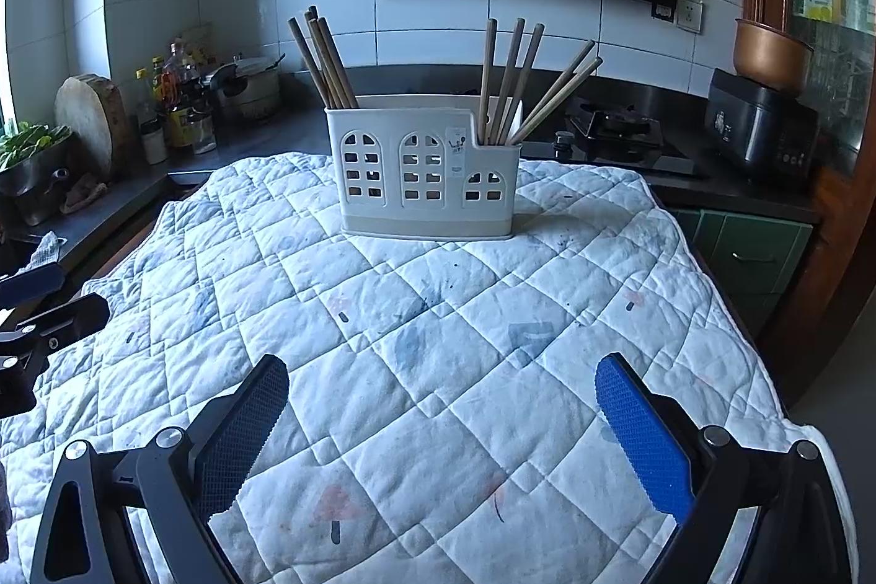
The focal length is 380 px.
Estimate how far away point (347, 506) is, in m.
0.177
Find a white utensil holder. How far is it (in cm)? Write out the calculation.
Pixel: (414, 174)
Edges: (335, 167), (517, 167)
Size in the image = 517 − 335 = 182 px
Actual size ≈ 18.6 cm
Distance from the camera = focal length × actual size / size in the image = 380 × 18.6 / 182 = 38.8 cm
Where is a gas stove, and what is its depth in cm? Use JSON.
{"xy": [596, 135], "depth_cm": 78.3}
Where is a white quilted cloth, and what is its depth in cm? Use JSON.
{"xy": [441, 423], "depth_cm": 22.8}
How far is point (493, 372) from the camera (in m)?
0.263
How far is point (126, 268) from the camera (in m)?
0.364
